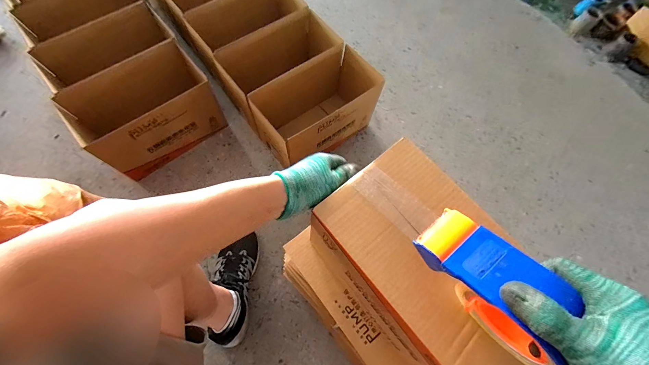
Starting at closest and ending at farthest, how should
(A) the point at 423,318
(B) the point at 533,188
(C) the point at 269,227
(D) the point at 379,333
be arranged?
(A) the point at 423,318, (D) the point at 379,333, (C) the point at 269,227, (B) the point at 533,188

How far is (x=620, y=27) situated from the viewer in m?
1.059

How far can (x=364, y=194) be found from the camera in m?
0.355

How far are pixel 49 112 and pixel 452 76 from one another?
1377 millimetres

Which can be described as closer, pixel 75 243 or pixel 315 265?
pixel 75 243

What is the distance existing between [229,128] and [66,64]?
484 mm

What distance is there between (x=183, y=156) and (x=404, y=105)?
77.6 cm

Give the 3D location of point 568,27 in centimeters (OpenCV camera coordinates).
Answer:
(102.9, -65.4, 115.0)

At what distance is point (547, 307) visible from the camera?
20.7 centimetres

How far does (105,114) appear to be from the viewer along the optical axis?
2.794 ft

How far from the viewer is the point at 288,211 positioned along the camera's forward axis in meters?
0.352

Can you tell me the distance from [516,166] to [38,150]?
5.083 feet

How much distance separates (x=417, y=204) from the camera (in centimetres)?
35.7

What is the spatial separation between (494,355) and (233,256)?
60.0cm

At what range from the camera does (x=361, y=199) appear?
13.92 inches

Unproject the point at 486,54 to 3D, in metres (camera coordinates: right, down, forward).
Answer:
(0.632, -0.501, 1.066)

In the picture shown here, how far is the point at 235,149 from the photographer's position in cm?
90.5

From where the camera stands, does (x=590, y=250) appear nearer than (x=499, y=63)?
Yes

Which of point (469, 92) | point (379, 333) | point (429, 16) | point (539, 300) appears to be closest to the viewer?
point (539, 300)

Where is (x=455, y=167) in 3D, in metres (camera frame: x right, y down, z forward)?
(0.436, -0.049, 0.910)

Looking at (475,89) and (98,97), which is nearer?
(98,97)

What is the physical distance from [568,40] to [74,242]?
5.398 ft

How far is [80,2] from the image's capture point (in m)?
0.878
